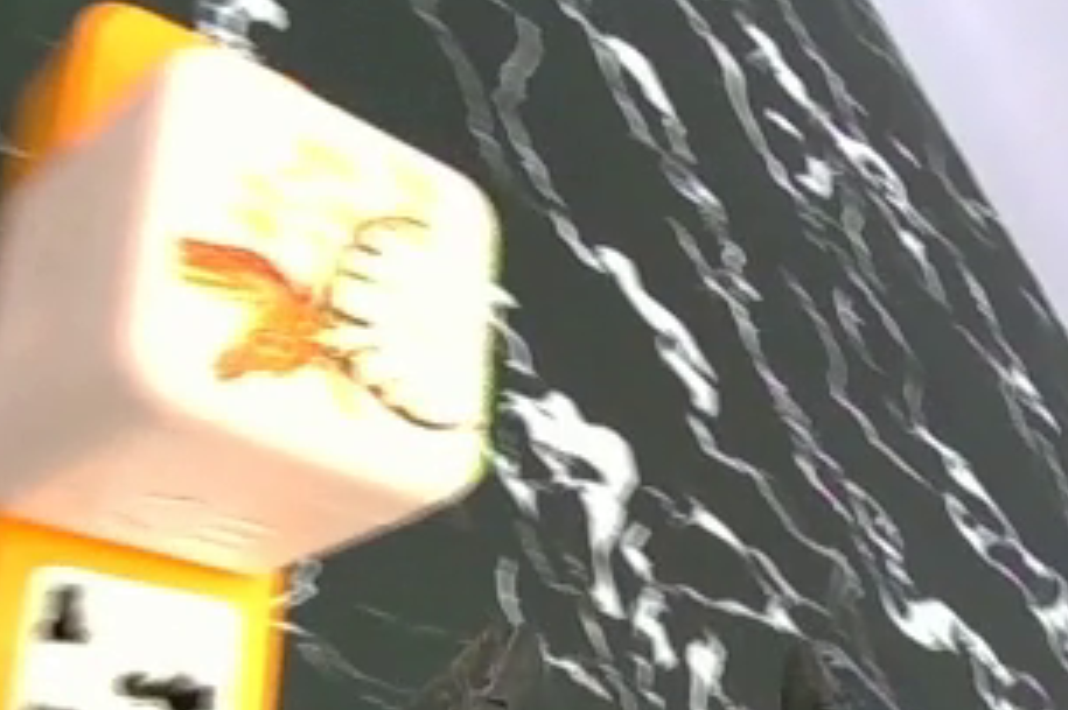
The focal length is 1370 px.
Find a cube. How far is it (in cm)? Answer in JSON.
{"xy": [236, 309], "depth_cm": 17.9}
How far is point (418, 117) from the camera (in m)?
0.337
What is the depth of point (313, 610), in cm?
27.8
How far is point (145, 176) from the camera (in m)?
0.177
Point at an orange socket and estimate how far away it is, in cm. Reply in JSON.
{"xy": [89, 683], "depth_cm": 21.1}
